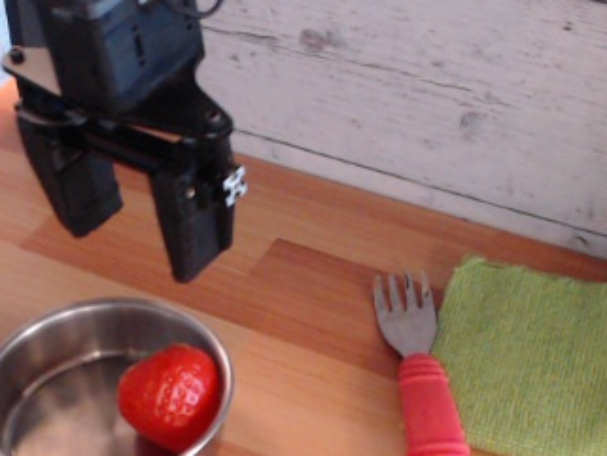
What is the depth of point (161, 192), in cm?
38.2
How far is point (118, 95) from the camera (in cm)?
37.2
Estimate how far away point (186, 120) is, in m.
0.37
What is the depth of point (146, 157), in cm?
39.2
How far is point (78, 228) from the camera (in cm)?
44.1
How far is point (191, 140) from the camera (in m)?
0.38
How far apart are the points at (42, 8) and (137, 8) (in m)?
0.03
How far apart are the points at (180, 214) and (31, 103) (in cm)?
7.8
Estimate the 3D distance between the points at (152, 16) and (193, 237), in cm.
7.3
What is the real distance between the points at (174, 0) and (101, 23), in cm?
3.4
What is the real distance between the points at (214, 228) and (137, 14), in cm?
8.1
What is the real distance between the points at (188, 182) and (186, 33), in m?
0.05
